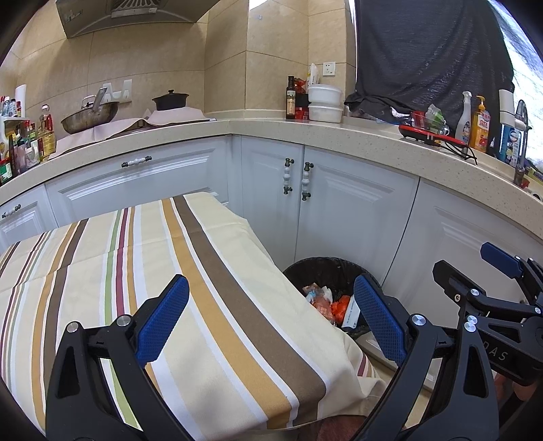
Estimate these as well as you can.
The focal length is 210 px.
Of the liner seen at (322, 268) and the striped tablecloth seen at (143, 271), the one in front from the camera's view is the striped tablecloth.
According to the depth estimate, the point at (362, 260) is 53.8 cm from the camera.
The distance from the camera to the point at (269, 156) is 69.8 cm.
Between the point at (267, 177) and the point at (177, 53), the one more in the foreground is the point at (267, 177).
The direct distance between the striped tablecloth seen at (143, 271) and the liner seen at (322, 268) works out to 46.5 cm.
